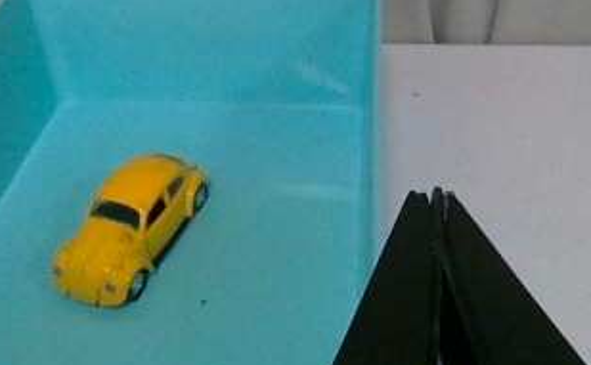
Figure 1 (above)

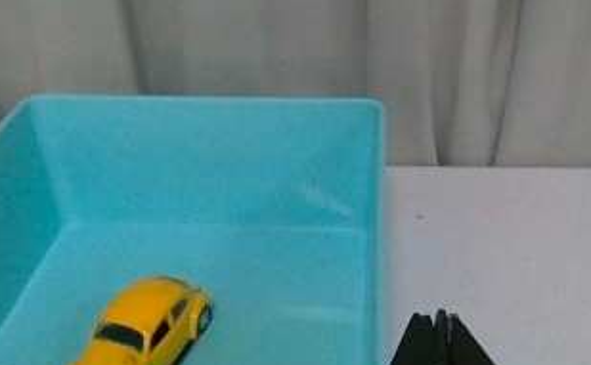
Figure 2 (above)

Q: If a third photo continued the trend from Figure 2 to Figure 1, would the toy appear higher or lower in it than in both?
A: Higher
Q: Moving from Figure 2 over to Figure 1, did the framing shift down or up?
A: Down
